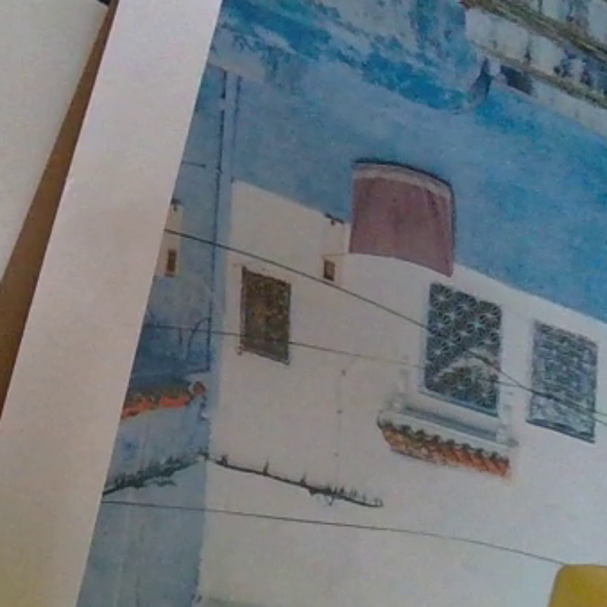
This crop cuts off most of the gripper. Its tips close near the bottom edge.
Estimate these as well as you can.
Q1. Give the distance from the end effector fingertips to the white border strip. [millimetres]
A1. approx. 42 millimetres

